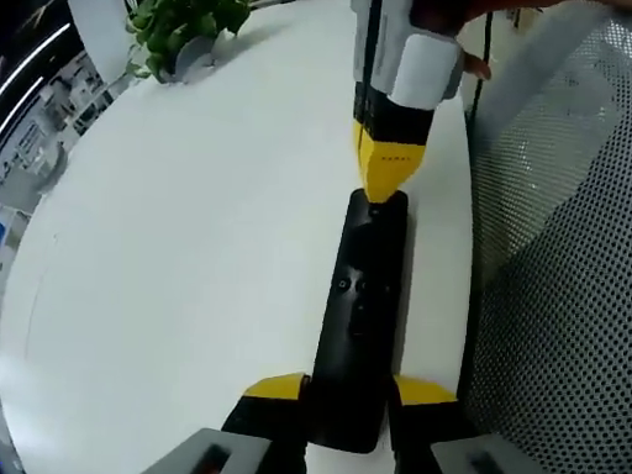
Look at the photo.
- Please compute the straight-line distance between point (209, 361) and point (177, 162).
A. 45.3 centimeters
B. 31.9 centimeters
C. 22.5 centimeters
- C. 22.5 centimeters
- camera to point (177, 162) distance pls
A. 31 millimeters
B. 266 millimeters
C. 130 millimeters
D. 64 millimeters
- B. 266 millimeters
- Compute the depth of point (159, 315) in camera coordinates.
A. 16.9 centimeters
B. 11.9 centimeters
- A. 16.9 centimeters
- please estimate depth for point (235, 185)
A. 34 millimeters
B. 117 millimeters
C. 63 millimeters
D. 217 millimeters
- D. 217 millimeters
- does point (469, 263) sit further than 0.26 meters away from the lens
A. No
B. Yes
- A. No
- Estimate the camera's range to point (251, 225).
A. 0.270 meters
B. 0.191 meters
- B. 0.191 meters
